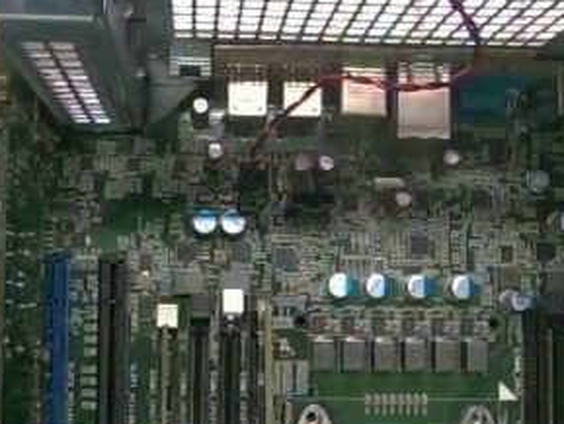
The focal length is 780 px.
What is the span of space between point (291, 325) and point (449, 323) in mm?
54

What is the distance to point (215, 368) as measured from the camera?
255 millimetres

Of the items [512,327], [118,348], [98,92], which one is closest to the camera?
[98,92]

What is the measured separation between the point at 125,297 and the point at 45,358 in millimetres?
34

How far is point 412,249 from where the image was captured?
268mm

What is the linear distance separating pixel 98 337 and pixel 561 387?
0.514ft

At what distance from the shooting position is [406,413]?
10.33 inches

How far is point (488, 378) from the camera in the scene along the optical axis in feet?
0.876

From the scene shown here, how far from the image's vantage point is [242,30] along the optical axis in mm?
223

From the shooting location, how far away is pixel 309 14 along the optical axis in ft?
0.695

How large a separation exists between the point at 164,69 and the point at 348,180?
73mm

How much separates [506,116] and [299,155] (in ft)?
0.243

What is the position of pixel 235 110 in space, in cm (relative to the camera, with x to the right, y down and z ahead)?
(-1.5, -3.3, 25.2)

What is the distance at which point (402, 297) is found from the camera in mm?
266

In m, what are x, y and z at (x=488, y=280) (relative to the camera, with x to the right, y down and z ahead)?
(0.071, 0.024, 0.271)

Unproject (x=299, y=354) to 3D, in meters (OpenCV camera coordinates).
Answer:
(0.006, 0.048, 0.261)

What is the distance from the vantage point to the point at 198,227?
0.254m

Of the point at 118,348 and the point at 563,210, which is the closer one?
the point at 118,348

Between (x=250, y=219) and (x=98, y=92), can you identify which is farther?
(x=250, y=219)

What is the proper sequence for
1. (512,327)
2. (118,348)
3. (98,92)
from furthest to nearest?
(512,327)
(118,348)
(98,92)

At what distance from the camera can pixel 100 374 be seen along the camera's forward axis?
24.9 cm

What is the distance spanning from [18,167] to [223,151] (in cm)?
8.3

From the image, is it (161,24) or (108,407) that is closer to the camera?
(161,24)
